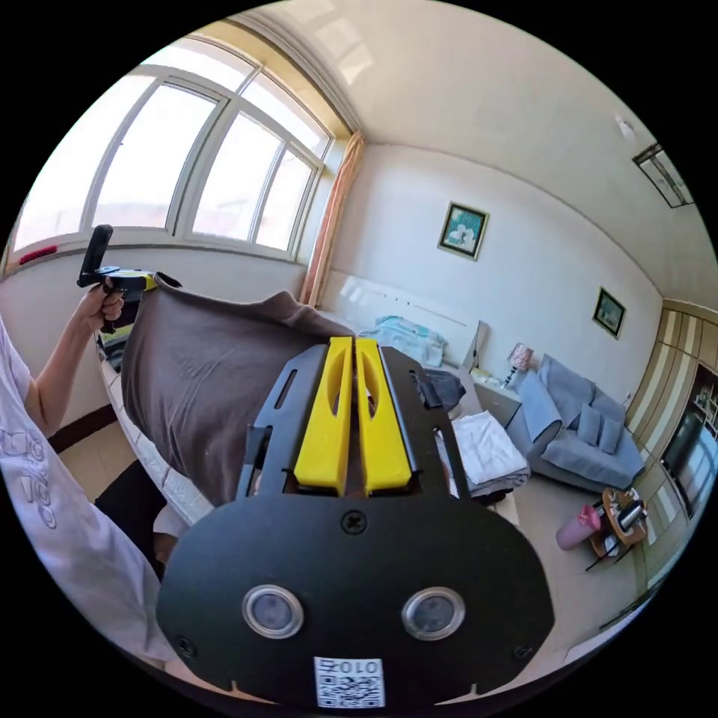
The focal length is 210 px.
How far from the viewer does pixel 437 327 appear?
211.5 cm

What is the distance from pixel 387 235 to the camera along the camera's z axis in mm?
2106

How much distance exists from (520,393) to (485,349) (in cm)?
58.6

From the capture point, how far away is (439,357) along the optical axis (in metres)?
1.844

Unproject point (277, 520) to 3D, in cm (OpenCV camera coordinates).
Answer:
(-2.2, 4.0, 4.4)

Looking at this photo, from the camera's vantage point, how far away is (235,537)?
38mm

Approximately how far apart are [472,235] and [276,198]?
2.151m

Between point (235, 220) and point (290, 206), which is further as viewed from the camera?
point (290, 206)

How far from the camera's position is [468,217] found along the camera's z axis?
174.6cm

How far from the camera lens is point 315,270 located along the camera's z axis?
2.258 m

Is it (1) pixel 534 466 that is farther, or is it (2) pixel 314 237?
(2) pixel 314 237

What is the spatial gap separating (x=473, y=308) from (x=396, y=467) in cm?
232.6

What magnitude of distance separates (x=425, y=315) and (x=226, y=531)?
2.307 meters

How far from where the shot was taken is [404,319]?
2.157 meters

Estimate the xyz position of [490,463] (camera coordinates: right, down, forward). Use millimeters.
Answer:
(392, 292, 524)

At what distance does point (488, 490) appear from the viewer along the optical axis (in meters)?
0.476

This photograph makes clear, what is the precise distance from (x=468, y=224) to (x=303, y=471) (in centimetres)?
259.2

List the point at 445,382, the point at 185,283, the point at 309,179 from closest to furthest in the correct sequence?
the point at 445,382 < the point at 185,283 < the point at 309,179

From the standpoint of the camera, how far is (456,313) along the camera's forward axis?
2030 millimetres

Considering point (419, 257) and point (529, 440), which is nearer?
point (529, 440)

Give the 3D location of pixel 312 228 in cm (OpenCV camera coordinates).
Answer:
(-58.8, -167.7, 219.9)

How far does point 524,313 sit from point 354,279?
6.410ft

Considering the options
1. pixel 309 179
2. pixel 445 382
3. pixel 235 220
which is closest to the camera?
pixel 445 382
